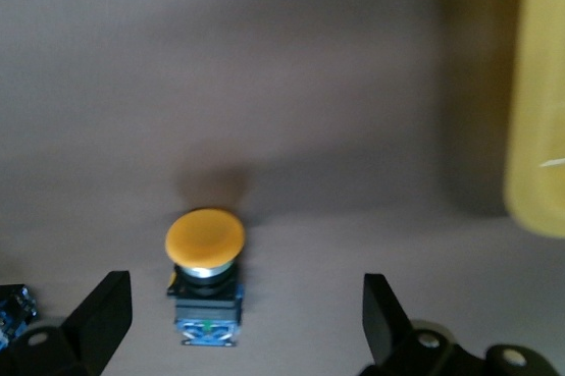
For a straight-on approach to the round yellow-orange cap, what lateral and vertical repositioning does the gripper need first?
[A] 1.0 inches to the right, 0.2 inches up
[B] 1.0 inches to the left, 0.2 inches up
B

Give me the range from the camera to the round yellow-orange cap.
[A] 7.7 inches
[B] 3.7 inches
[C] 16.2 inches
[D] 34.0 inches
A

